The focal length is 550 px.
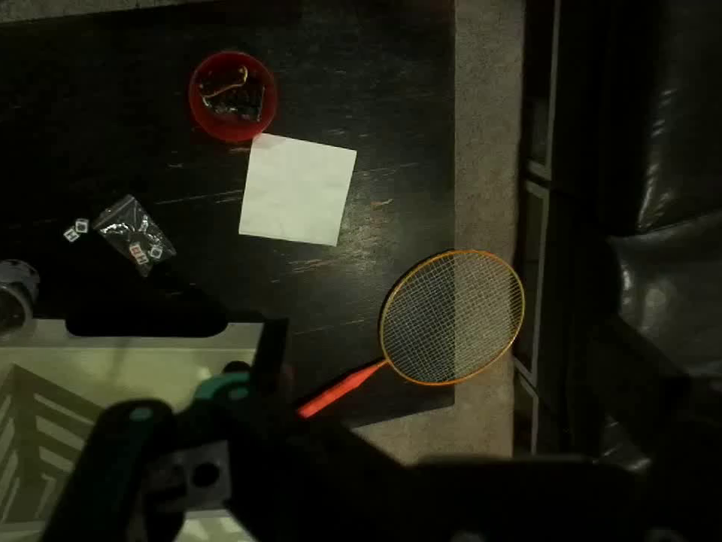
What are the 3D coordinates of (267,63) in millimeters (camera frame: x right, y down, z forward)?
(-137, -301, 799)

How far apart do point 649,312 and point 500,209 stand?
44.3cm

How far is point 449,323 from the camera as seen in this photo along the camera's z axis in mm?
1069

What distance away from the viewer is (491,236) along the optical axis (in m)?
1.496

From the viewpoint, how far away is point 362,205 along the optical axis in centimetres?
92.6

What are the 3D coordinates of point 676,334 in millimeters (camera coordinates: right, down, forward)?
(687, 139, 1236)

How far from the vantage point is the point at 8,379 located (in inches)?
30.77

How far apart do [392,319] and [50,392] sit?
582 millimetres

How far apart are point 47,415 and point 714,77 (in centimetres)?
124.1

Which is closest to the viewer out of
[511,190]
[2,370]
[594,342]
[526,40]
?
[594,342]

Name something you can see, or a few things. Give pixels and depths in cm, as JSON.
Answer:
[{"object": "orange racket", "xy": [342, 391], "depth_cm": 103.6}, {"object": "plastic bag", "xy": [134, 234], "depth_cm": 84.7}, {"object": "white paper", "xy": [296, 190], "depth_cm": 88.6}]

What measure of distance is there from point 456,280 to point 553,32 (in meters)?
0.597

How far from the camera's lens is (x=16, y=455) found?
0.764 meters

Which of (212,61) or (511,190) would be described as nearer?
(212,61)

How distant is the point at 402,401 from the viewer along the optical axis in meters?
1.113

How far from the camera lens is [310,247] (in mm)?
933

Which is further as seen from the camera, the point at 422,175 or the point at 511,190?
the point at 511,190

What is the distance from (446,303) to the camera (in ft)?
3.444
